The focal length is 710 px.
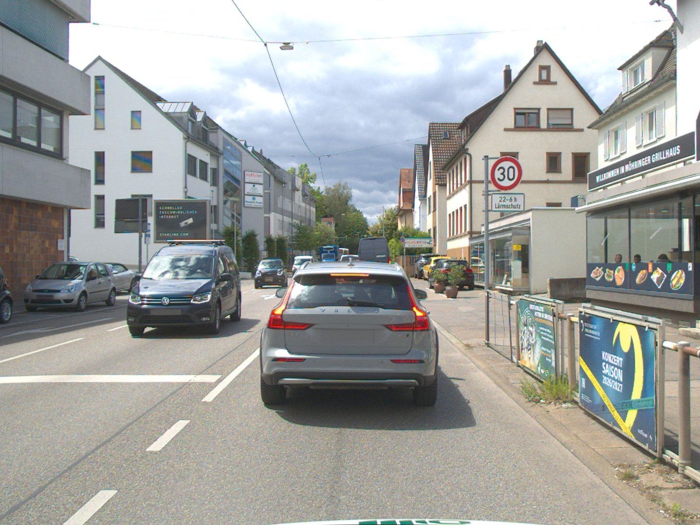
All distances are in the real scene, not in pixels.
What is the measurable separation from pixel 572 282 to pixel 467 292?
7804 mm

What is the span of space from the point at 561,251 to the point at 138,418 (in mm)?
21737

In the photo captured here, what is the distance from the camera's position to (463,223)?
4370 cm

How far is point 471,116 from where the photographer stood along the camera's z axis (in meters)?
44.9

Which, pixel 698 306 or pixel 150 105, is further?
pixel 150 105

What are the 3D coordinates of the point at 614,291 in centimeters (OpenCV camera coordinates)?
(677, 70, 1787)

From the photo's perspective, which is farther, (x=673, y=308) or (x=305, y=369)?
(x=673, y=308)

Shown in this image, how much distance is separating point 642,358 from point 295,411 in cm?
313

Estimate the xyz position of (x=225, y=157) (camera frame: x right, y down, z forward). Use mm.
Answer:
(-11509, -9258, 66048)

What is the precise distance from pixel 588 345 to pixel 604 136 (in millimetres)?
31009

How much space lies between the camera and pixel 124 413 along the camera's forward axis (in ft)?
23.4

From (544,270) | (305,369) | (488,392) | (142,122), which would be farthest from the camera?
(142,122)

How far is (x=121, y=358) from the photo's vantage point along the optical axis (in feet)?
36.5

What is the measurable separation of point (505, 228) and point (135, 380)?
24.6 meters

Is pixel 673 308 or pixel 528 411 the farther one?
pixel 673 308

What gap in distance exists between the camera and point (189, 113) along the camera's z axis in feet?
185

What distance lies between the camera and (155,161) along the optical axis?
55282mm

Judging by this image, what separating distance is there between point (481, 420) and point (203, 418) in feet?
8.87

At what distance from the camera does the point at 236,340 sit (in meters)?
13.5

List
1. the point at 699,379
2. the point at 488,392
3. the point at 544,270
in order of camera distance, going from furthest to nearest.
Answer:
the point at 544,270 > the point at 488,392 > the point at 699,379

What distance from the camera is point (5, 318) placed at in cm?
1760

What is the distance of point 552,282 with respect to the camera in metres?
23.4

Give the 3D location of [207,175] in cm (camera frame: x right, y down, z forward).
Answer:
(-1233, -718, 6180)
